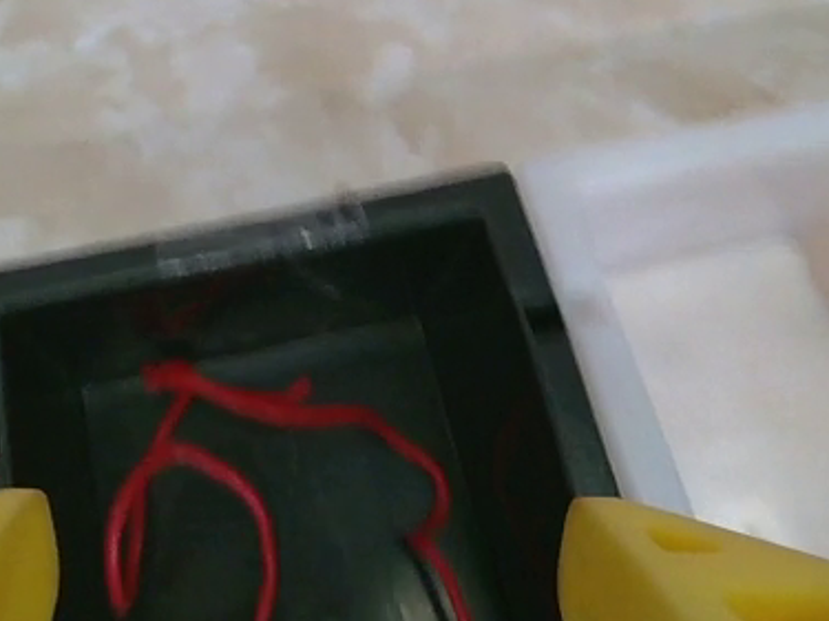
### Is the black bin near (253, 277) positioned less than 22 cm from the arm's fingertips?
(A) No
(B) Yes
B

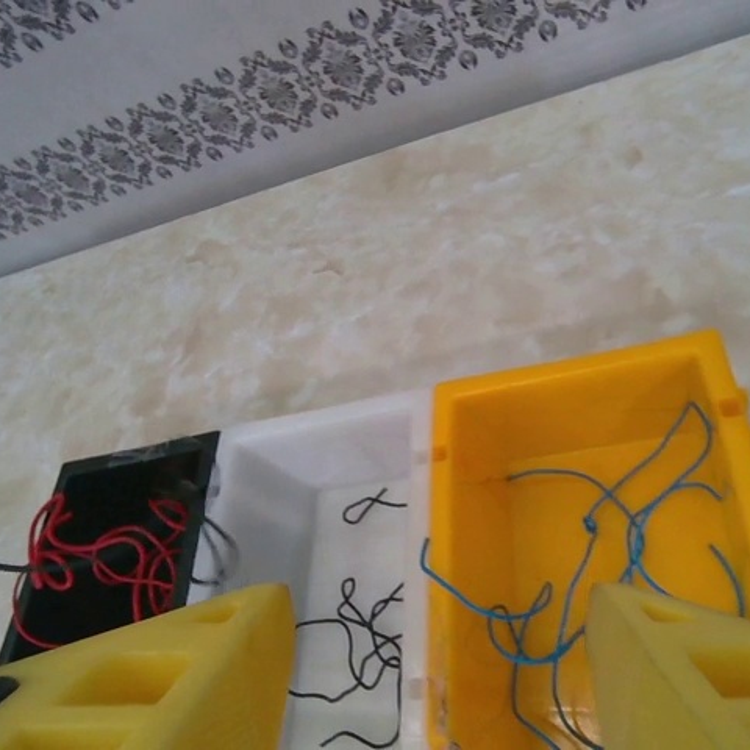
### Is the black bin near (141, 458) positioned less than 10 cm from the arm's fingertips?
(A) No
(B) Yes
A

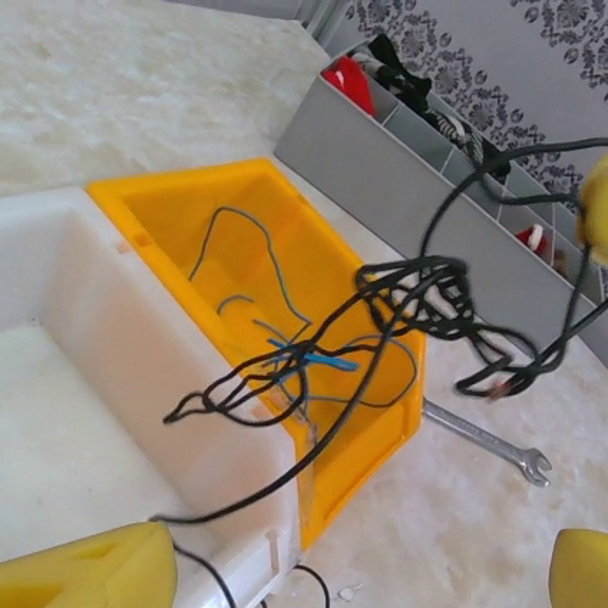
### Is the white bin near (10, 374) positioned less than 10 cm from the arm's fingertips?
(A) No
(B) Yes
A

